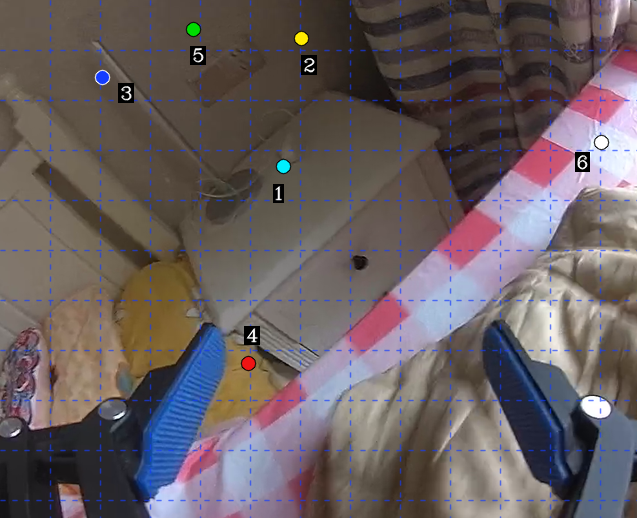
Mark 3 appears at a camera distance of 66.3cm.
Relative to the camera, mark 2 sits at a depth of 81.9cm.
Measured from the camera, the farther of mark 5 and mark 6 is mark 5.
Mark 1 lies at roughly 81.0cm from the camera.
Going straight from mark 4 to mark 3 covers 62.3cm.
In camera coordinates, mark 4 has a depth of 67.1cm.
